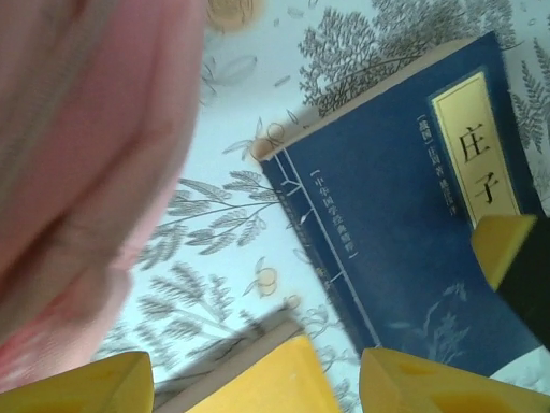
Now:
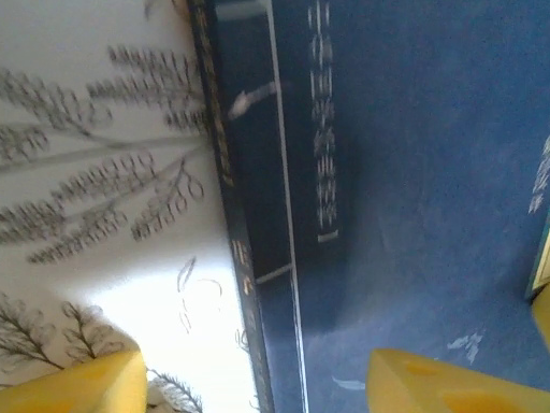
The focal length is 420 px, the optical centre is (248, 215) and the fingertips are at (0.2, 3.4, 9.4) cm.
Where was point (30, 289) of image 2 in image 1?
[200, 266]
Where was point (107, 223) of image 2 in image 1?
[229, 238]
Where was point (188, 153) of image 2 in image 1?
[259, 209]
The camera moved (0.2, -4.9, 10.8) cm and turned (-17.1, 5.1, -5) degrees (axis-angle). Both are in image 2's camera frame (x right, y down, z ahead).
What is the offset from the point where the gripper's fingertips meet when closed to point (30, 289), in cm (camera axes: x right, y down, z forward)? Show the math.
Match in image 1: (200, 266)
Lens distortion: small
Corrected for the turn = (200, 266) rotated by (17.1, -5.1, 5) degrees = (162, 133)
Parallax in y = 133 - 289 = -156 px
Pixels from centre = 133 - 215 = -82 px
Depth = (focal length * move down - pixels from centre * move ahead) / parallax = (420 * (-4.9) - (-82) * 10.8) / (-156) = (-2058 - (-885.6)) / (-156) = -1172.4 / (-156) = 7.5 cm
Right of the camera = (x - centre x) * depth / focal length = (30 - 248) * 7.5 / 420 = -3.9 cm
Down from the camera = (y - centre y) * depth / focal length = (289 - 215) * 7.5 / 420 = 1.3 cm
Offset = (right, down, depth) - fingertips = (-3.9, 1.3, 7.5) - (0.2, 3.4, 9.4) = (-4.1, -2.1, -1.9) cm
If I closed now, would that point be between the fingertips? no
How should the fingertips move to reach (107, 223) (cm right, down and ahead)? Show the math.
Match in image 1: (229, 238)
Lens distortion: small
Corrected for the turn = (229, 238) rotated by (17.1, -5.1, 5) degrees = (194, 107)
Parallax in y = 107 - 223 = -116 px
Pixels from centre = 107 - 215 = -108 px
Depth = (focal length * move down - pixels from centre * move ahead) / parallax = (420 * (-4.9) - (-108) * 10.8) / (-116) = (-2058 - (-1166.4)) / (-116) = -891.6 / (-116) = 7.7 cm
Right of the camera = (x - centre x) * depth / focal length = (107 - 248) * 7.7 / 420 = -2.6 cm
Down from the camera = (y - centre y) * depth / focal length = (223 - 215) * 7.7 / 420 = 0.1 cm
Offset = (right, down, depth) - fingertips = (-2.6, 0.1, 7.7) - (0.2, 3.4, 9.4) = (-2.8, -3.3, -1.7) cm
If I closed now, would that point be between the fingertips? no
